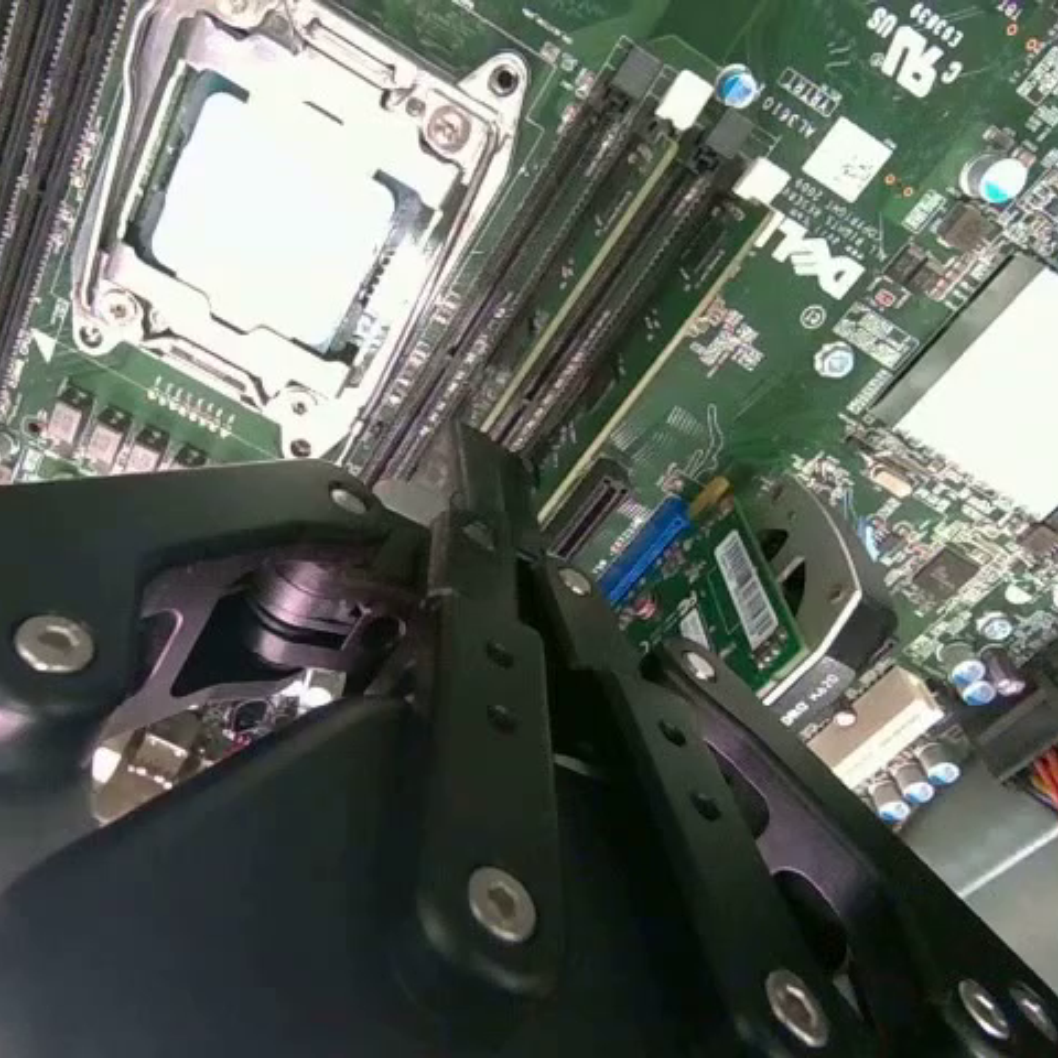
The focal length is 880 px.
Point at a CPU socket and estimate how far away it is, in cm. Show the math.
Pixel: (296, 181)
Edges: (95, 175), (449, 267)
Span in the image = √((449 − 95)² + (267 − 175)²) = 366 px
True span ≈ 7.8 cm
Distance from the camera = focal length × true span ÷ span in the image = 880 × 7.8 ÷ 366 = 18.8 cm
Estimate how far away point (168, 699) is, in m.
0.099
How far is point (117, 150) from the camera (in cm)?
18.2
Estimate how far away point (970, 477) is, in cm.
20.3
